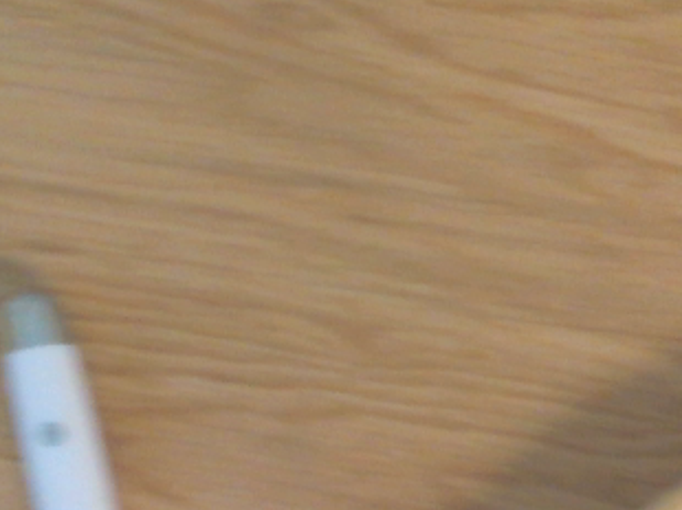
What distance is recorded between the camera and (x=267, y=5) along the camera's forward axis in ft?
1.043

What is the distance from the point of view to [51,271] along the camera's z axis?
30.6 cm

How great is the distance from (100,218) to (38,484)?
6.3 cm

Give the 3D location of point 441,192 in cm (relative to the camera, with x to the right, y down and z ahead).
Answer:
(2.3, -1.4, 30.6)

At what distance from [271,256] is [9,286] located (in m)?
0.060

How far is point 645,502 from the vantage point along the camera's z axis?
29.0cm

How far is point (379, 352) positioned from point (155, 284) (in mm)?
54

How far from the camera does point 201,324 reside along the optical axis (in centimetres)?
30.2

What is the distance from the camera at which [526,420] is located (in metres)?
0.294

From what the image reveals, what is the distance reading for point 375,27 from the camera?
0.316 metres

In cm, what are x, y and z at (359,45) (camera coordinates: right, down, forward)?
(0.4, -4.9, 31.5)

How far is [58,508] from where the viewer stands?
279mm

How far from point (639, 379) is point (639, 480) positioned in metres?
0.022

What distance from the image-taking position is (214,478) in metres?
0.294

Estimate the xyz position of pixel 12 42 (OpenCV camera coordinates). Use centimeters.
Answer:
(-7.7, -5.0, 31.8)

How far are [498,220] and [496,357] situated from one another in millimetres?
31

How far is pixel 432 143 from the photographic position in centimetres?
30.9

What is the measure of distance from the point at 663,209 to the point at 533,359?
4.6 cm
